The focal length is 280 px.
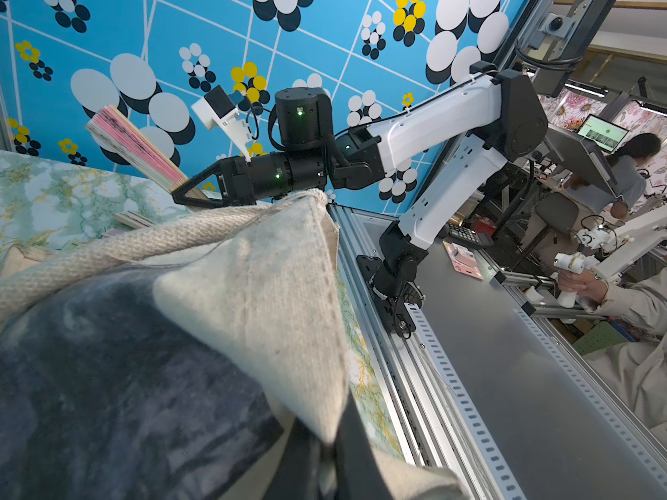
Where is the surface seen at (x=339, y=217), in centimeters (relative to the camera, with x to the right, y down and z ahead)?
(1.5, -8.8, 78.0)

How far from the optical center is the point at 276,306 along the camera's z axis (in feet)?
0.264

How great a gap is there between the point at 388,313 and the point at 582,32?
0.632 meters

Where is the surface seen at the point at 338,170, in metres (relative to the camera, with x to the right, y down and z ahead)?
(0.007, -0.103, 0.376)

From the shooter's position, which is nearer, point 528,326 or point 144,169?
point 144,169

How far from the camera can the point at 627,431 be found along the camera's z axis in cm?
60.3

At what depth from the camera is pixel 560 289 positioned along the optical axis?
887mm

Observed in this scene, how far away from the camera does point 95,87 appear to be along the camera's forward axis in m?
0.505

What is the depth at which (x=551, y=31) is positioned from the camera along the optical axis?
59.8 centimetres

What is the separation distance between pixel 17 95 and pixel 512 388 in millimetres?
1069

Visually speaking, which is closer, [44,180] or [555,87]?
[44,180]

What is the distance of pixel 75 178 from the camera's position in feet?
1.695

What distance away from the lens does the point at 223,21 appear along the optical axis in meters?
0.496

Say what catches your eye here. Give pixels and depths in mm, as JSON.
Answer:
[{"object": "pink-edged fan", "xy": [134, 143], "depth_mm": 317}]

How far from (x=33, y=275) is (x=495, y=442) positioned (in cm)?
58.2

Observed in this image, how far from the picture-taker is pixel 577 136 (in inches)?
24.77

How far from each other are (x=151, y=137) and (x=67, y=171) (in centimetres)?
16.6

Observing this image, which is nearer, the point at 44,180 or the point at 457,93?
the point at 457,93
